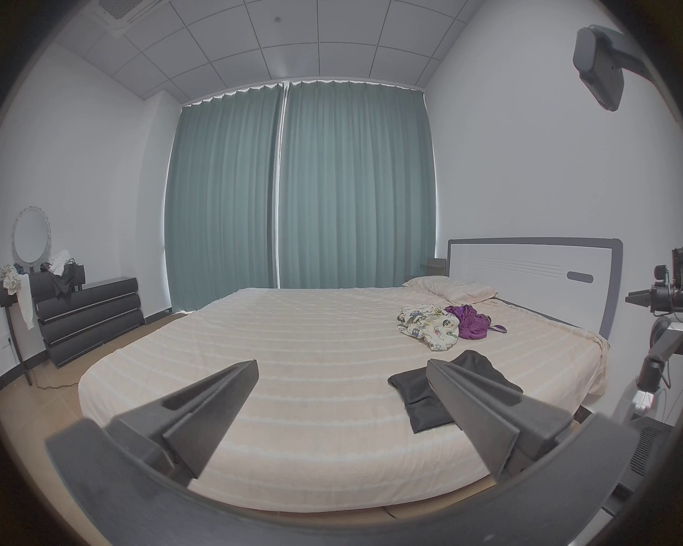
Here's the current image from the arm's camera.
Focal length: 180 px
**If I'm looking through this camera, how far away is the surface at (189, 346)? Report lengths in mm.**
557 mm

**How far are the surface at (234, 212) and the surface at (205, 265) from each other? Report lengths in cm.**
71.4 cm

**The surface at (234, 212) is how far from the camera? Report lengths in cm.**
180.6 cm

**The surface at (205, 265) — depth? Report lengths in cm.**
186.0 cm

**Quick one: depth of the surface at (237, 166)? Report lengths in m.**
1.731 m

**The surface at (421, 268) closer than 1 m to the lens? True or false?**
False

